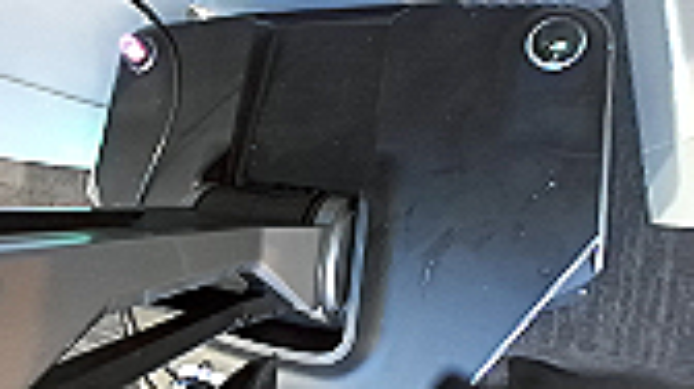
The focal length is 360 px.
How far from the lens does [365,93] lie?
484mm

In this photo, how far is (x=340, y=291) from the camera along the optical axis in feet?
1.191

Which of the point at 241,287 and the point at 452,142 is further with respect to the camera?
the point at 452,142

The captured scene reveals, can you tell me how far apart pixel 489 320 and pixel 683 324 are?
1.478 feet

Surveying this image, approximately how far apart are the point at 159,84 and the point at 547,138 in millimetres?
525

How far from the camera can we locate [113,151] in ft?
1.793

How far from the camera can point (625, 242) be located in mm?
598

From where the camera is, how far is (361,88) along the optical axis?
487 mm

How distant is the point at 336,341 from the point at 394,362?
70 mm

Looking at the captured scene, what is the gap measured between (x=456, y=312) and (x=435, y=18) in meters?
0.342

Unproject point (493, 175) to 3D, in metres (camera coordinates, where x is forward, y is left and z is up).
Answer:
(0.390, -0.169, 0.024)

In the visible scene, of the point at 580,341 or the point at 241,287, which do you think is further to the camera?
the point at 580,341

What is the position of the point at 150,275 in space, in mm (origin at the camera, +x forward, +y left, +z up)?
(172, 90, -37)

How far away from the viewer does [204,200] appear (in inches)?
15.39

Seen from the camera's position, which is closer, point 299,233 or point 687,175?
point 299,233

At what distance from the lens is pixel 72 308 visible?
13.8cm

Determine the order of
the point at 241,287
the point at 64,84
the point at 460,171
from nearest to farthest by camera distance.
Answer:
the point at 241,287 < the point at 460,171 < the point at 64,84

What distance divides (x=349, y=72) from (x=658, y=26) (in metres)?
0.408

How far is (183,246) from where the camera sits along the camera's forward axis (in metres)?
0.191

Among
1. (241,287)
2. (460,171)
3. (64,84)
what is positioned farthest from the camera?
(64,84)

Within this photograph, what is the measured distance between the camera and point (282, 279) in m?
0.284

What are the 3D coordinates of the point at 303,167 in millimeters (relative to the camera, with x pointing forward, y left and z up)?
(482, 45, 40)

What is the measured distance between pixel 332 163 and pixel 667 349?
2.030 feet
